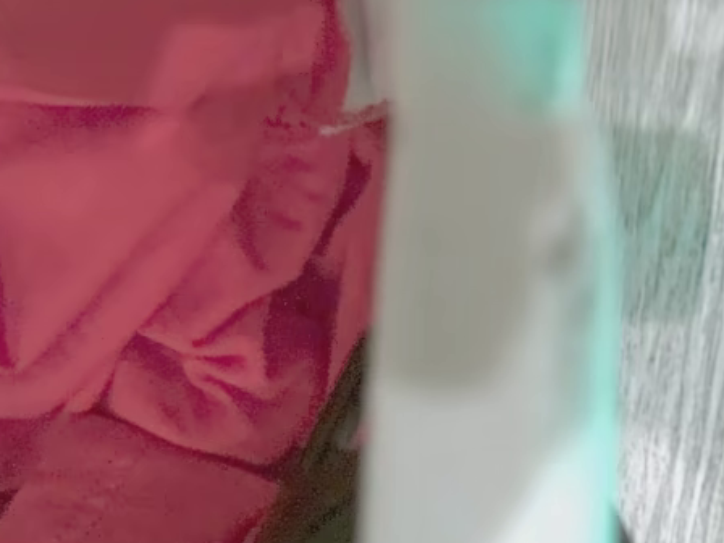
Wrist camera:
From this vantage point, how far off is the point at <20, 280>?
=> 0.170 m.
For the log: distance between the point at <143, 176> and the point at <165, 164>?
=> 0.005 m.
From where this photo was taken, how far away is the point at <293, 299>?
=> 0.187 m.
For this image, is the point at <143, 176> less than 0.1 m away from the camera?
=> No.
How far back from the lens is the point at <165, 164>?
=> 0.162 m.
